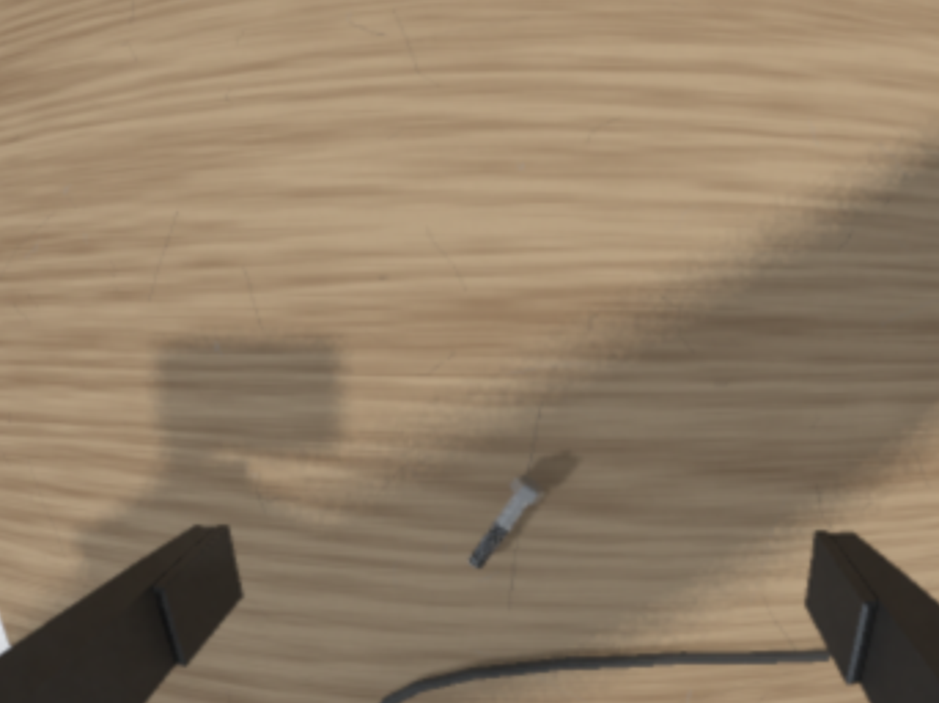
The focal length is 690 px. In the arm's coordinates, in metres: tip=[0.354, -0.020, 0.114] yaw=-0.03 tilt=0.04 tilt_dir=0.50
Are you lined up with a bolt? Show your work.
Bolt: pixel (506, 517)
Going straight down, the gripper lands at: (535, 385)
Gap right in the image ≈ -0.010 m
Gap up in the image ≈ -0.041 m
Image right, in the arm's axes = (cos(yaw), sin(yaw)) = (cos(-0.03), sin(-0.03)) = (1.000, -0.030)
Image up, in the arm's axes = (-sin(yaw), cos(yaw)) = (0.030, 1.000)
Move = gap right × image right + gap up × image up = -0.010 × (1.000, -0.030) + (-0.041) × (0.030, 1.000) = (-0.011, -0.041) m
New position = tip + move = (0.354, -0.020) + (-0.011, -0.041) = (0.343, -0.061) m
Length of the move = √((-0.011)² + (-0.041)²) = 0.042 m
Lined up (within 0.02 m)? 0.042 ≥ 0.02, so no
